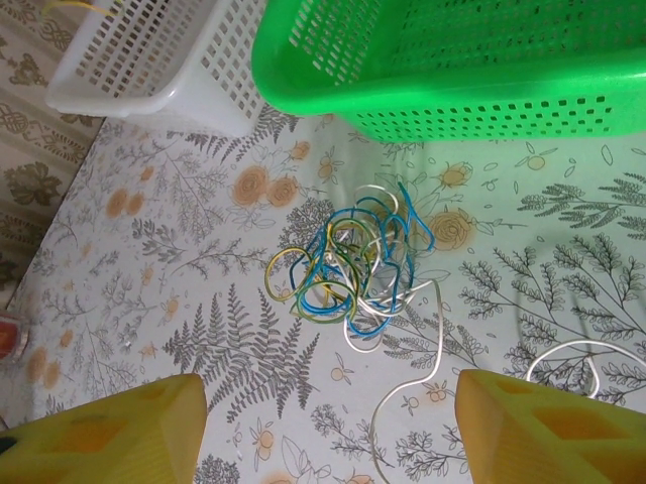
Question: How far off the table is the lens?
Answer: around 23.3 cm

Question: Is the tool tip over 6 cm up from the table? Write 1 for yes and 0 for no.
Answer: 1

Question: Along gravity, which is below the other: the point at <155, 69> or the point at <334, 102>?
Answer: the point at <155, 69>

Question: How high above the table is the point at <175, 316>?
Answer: around 0.0 cm

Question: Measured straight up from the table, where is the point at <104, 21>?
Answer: around 9.3 cm

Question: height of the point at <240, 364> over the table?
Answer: around 0.0 cm

